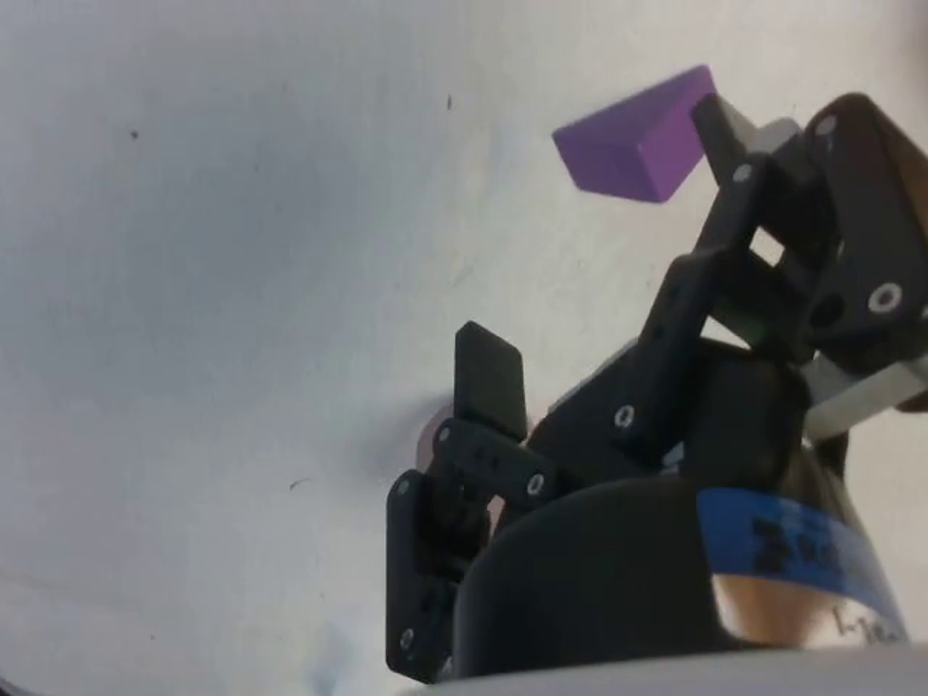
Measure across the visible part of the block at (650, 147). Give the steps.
Real size ~ 3.8 cm
Edges: (628, 98), (672, 194)
Apparent size = sqrt((672 - 628)**2 + (194 - 98)**2) = 106 px
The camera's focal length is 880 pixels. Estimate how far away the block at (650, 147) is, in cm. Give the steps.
Distance from the camera = focal length * real size / apparent size = 880 * 3.8 / 106 = 31.5 cm
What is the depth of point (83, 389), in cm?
42.1
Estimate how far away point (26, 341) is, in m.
0.396
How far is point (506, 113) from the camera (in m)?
0.321
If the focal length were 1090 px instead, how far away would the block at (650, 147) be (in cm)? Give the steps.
Distance from the camera = focal length * real size / apparent size = 1090 * 3.8 / 106 = 39.1 cm
